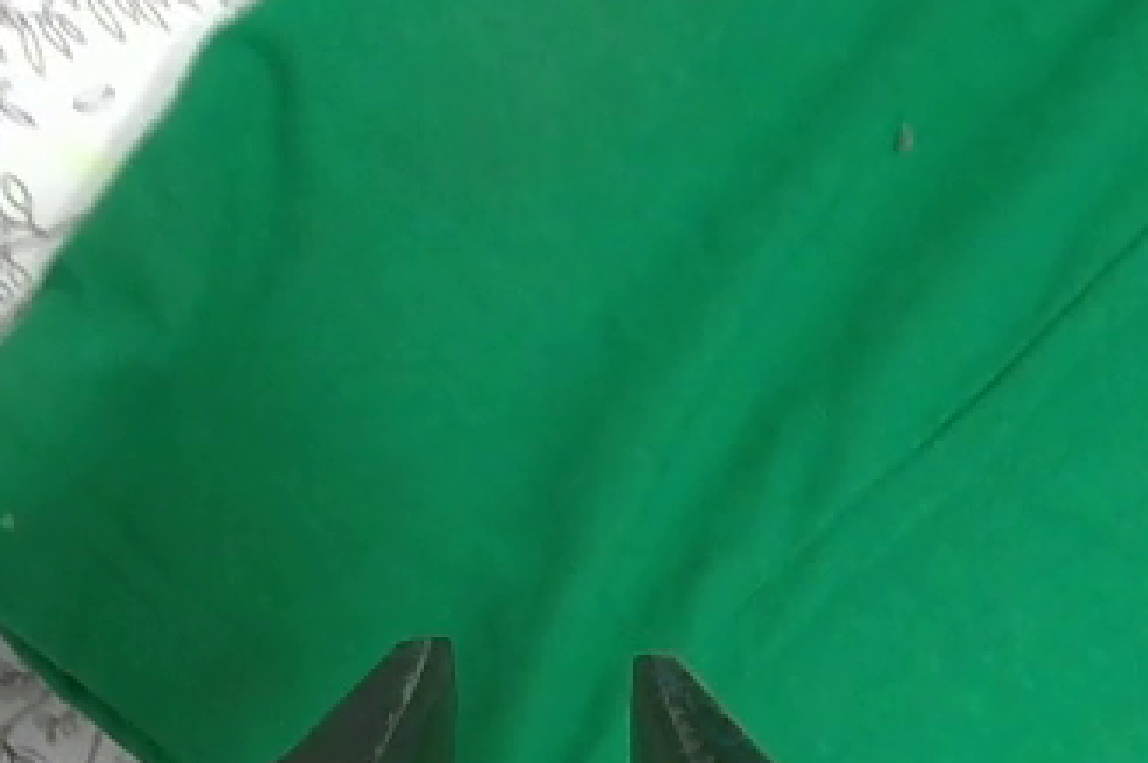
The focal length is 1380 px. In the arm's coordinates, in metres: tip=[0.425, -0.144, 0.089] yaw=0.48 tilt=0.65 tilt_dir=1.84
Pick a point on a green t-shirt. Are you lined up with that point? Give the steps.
Green t-shirt: at (971, 204)
Where the gripper would land if it went straight down: (477, 530)
Offset right in the picture ≈ 0.075 m
Offset up in the picture ≈ 0.049 m
Picture right, in the arm's axes = (cos(yaw), sin(yaw)) = (cos(0.48), sin(0.48)) = (0.887, 0.462)
Picture up, in the arm's axes = (-sin(yaw), cos(yaw)) = (-0.462, 0.887)
Move = offset right · picture right + offset up · picture up = 0.075 · (0.887, 0.462) + 0.049 · (-0.462, 0.887) = (0.044, 0.078) m
Target = tip + move = (0.425, -0.144) + (0.044, 0.078) = (0.469, -0.066) m
Distance to move = √(0.044² + 0.078²) = 0.090 m
Lined up (within 0.02 m)? 0.090 ≥ 0.02, so no
